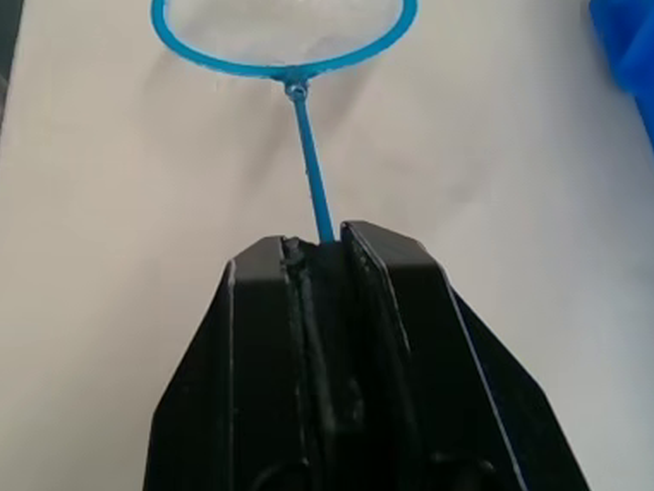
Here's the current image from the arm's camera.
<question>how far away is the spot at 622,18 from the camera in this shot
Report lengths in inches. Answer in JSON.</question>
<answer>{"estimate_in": 9.2}</answer>
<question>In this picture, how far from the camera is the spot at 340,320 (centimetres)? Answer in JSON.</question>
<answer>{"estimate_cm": 7.4}</answer>
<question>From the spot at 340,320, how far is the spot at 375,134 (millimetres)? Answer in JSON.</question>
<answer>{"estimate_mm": 148}</answer>
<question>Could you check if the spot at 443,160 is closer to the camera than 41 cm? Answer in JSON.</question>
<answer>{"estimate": true}</answer>
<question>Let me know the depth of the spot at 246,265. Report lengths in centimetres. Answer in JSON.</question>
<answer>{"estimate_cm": 7.7}</answer>
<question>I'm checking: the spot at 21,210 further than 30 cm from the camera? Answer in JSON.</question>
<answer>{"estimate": false}</answer>
